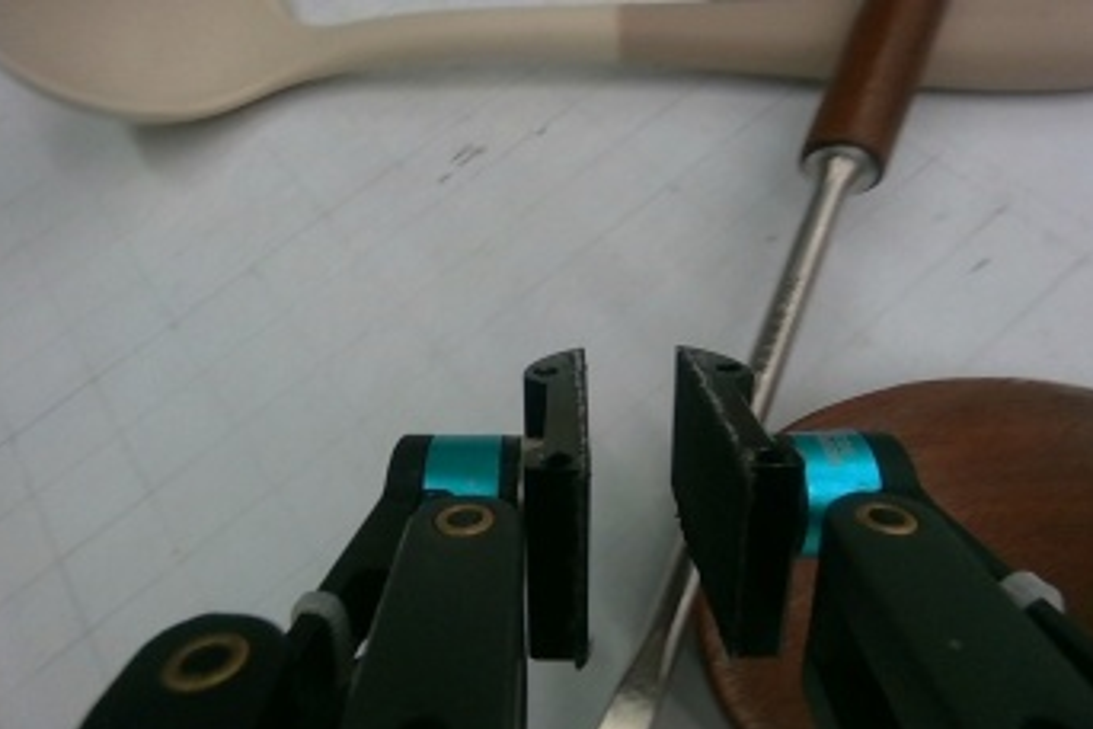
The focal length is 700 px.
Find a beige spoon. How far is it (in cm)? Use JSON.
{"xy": [148, 59], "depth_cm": 20.8}
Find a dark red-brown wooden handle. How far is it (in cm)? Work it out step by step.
Pixel: (870, 87)
Endpoints: (839, 65), (913, 95)
Apparent span = √((913 - 839)² + (95 - 65)²) = 80 px
Physical span ≈ 1.6 cm
Depth = focal length · physical span / apparent span = 700 · 1.6 / 80 = 14.0 cm
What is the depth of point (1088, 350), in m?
0.140
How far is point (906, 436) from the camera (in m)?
0.125
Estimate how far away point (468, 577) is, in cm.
6.1
